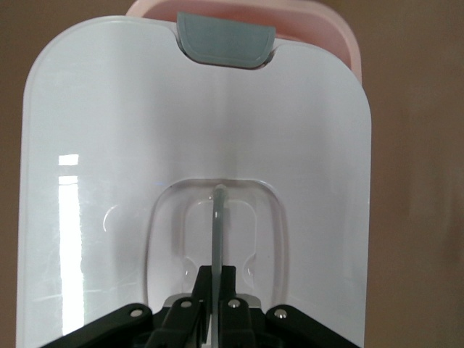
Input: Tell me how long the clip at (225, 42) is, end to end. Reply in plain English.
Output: Around 6.1 centimetres long.
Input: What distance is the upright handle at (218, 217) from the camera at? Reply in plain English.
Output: Close to 17.5 centimetres.
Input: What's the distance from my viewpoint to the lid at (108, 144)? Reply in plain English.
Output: Roughly 17.2 centimetres from the viewpoint.
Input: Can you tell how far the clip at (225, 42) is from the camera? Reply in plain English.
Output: Somewhere near 18.0 centimetres.
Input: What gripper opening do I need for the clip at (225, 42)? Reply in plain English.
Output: 2.9 centimetres
